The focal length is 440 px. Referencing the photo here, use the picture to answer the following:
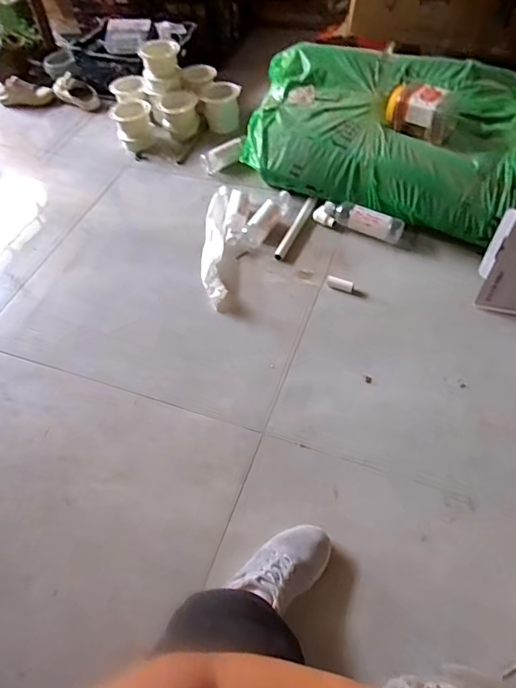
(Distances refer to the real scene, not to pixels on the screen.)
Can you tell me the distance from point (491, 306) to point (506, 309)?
3.5 cm

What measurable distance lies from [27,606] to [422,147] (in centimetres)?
134.6

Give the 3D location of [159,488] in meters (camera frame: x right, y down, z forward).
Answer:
(-0.199, 0.292, 0.879)

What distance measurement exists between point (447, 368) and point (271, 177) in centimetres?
79.2

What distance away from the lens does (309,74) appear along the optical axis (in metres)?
1.358

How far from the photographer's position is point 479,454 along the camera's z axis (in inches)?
35.03

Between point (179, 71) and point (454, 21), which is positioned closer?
point (454, 21)

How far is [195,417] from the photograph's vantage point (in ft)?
3.164

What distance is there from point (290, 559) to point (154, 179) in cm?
136.3

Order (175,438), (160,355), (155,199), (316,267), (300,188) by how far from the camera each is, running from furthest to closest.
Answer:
1. (155,199)
2. (300,188)
3. (316,267)
4. (160,355)
5. (175,438)

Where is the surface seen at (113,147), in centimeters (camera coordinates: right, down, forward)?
(-53.5, -72.4, 166.4)

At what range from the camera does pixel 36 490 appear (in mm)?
887

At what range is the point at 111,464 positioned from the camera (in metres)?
0.903

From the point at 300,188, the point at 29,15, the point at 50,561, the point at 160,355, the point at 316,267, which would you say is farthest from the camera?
the point at 29,15

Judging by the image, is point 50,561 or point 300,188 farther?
point 300,188

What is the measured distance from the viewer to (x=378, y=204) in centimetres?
126.6

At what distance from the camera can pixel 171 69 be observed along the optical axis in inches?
64.95

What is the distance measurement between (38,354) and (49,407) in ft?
0.570

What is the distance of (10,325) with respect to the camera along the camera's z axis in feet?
3.915

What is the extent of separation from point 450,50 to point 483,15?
0.377 feet

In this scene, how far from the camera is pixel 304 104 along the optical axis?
1.353 metres

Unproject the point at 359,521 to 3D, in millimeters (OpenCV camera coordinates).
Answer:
(182, 321, 786)
